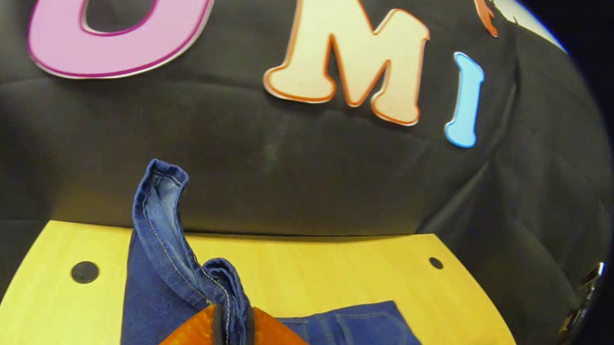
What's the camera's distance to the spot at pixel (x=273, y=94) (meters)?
It's about 0.337 meters away.
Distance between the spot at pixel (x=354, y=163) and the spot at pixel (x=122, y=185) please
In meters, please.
The distance is about 0.401 meters.
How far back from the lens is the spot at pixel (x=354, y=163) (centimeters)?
46.9 centimeters from the camera.
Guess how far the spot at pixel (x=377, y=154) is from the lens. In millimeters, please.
478 millimeters from the camera.
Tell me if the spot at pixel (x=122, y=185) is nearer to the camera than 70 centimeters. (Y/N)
Y
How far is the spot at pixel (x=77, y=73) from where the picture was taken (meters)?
I'd estimate 0.195 meters.
